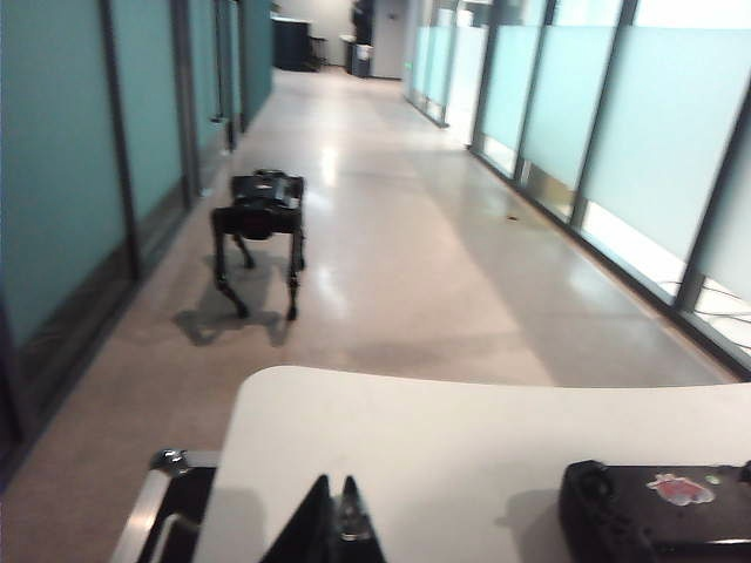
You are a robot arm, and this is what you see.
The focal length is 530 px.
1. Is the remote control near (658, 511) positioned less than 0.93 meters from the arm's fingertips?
yes
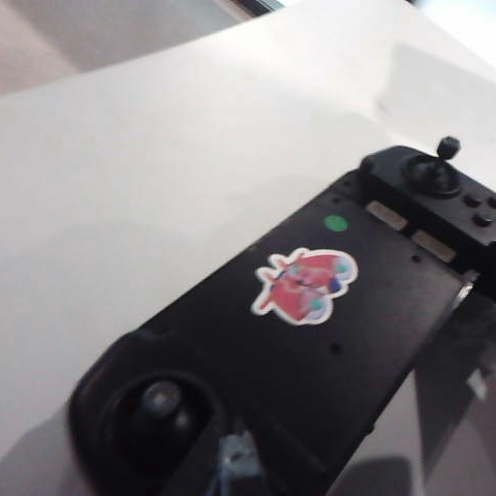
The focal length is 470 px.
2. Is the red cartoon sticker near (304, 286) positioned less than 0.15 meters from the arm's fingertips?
yes
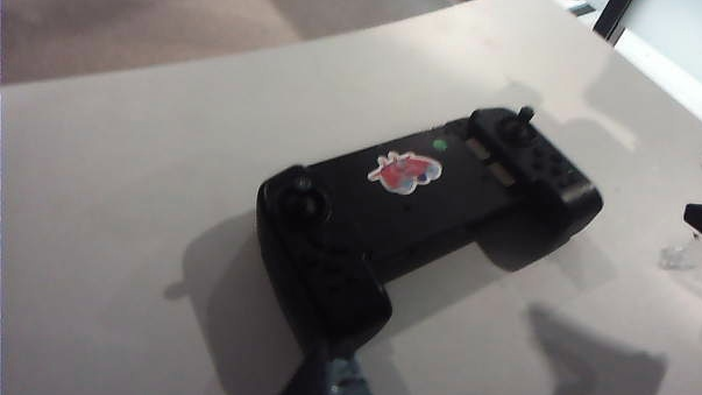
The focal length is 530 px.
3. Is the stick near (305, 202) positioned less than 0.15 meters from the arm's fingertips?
no
